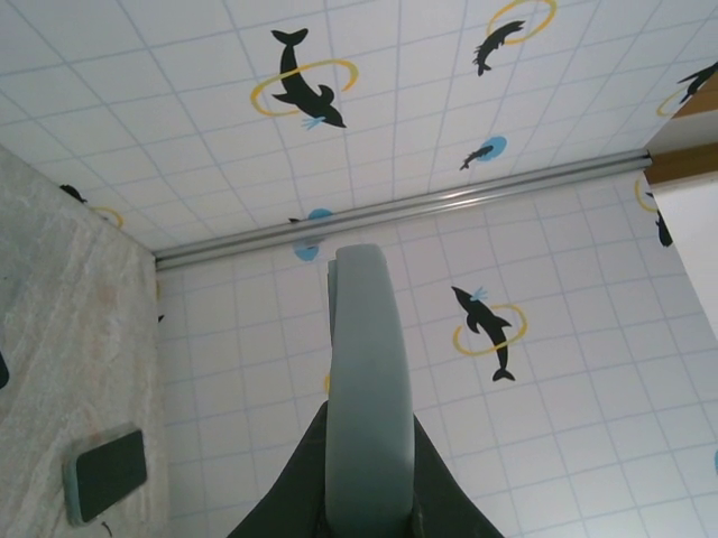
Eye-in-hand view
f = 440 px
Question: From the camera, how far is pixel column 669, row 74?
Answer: 63.9cm.

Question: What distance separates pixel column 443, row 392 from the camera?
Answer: 75.3cm.

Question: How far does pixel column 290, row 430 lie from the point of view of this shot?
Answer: 74.5cm.

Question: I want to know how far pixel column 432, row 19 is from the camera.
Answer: 45.9cm.

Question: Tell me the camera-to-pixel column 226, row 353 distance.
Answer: 78.9cm.

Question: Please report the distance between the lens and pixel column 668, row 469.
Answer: 70.3cm.

